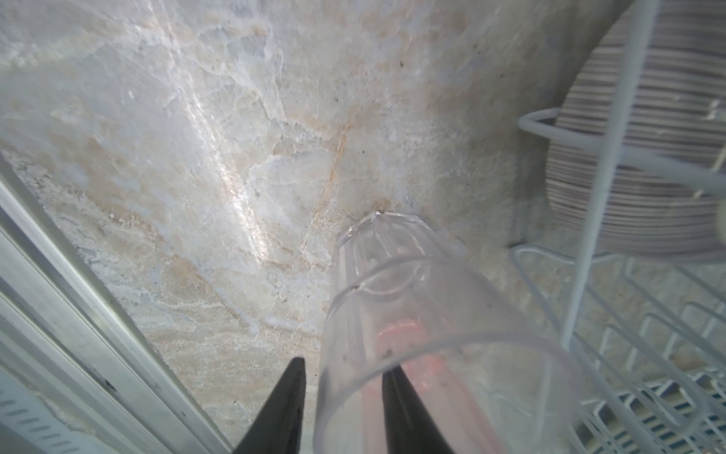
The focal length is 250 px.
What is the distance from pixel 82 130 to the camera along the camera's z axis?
113 millimetres

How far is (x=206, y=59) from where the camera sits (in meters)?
0.106

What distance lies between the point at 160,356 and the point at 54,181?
0.119m

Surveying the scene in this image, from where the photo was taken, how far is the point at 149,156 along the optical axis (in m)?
0.120

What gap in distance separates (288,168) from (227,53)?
0.050 m

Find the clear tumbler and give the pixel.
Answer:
(412, 314)

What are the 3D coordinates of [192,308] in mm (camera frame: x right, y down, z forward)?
(-96, 48, 162)

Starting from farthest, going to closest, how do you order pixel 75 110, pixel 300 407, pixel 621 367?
pixel 621 367
pixel 75 110
pixel 300 407

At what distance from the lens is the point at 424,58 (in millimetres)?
112

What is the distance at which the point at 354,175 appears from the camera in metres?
0.133

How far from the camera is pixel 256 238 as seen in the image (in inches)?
5.66

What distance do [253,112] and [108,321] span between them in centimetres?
15.7

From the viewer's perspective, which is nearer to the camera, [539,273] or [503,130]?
[503,130]

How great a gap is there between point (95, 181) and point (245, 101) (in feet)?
0.272

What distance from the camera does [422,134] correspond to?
0.126 meters

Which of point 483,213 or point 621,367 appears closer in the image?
point 483,213

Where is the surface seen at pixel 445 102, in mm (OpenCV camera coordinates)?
(48, -56, 121)

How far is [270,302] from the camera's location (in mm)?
165
